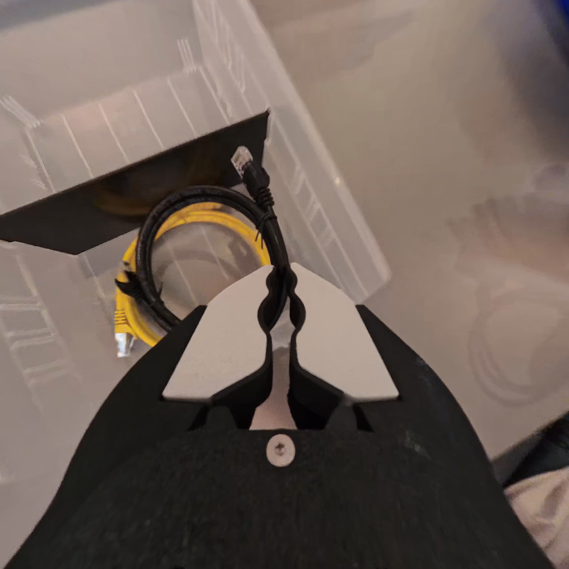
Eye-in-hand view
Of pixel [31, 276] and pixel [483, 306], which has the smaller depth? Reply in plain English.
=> Between pixel [483, 306] and pixel [31, 276], the nearer to the camera turns out to be pixel [31, 276].
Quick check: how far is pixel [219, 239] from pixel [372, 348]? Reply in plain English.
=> A straight line from pixel [219, 239] to pixel [372, 348] would be 18.8 cm long.
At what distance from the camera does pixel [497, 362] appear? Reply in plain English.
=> By my estimate, pixel [497, 362] is 24.3 cm from the camera.
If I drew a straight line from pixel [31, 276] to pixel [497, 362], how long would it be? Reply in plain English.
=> The Euclidean distance from pixel [31, 276] to pixel [497, 362] measures 44.8 cm.
